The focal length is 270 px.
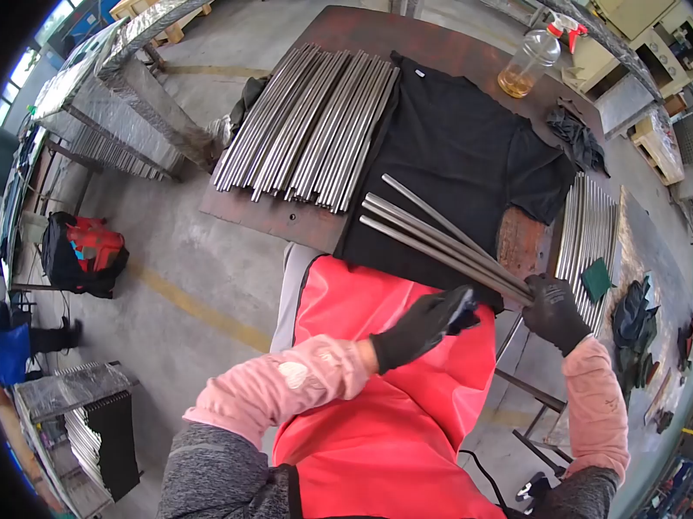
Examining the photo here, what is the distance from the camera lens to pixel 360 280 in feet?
1.59

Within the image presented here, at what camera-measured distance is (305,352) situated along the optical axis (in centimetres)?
30.4

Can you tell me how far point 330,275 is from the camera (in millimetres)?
494

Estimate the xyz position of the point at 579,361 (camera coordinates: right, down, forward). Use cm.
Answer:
(30.4, 13.7, 22.9)

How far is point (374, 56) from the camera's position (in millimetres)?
448

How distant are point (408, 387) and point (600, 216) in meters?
0.58

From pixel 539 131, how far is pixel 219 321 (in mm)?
1381

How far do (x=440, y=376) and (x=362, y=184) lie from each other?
36.9cm

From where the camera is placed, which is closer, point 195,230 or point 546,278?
point 546,278

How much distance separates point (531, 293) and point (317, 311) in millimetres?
358

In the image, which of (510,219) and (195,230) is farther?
(195,230)

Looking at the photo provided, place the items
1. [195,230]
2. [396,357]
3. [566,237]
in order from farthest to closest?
[195,230] → [566,237] → [396,357]

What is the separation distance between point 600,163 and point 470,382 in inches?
25.99

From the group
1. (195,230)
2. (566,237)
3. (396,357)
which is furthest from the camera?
(195,230)

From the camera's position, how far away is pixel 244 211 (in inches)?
17.45

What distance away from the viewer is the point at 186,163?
1166mm

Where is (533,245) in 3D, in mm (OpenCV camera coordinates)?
(359, -28, 421)

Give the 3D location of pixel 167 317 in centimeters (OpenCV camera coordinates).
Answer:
(-92.9, 28.9, 111.9)

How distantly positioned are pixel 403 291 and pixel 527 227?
28.0 cm

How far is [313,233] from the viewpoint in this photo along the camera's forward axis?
17.15 inches

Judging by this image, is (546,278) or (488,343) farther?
(488,343)

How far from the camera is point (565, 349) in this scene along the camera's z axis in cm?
25.6

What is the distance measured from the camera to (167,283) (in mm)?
1128
